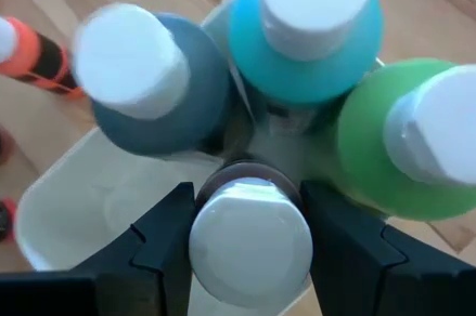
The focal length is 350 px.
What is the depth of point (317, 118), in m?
0.140
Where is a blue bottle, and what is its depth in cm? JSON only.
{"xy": [306, 14], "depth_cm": 8.5}
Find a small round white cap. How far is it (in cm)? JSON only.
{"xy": [463, 136], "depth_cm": 7.6}
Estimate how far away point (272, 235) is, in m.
0.080
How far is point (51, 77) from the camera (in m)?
0.231
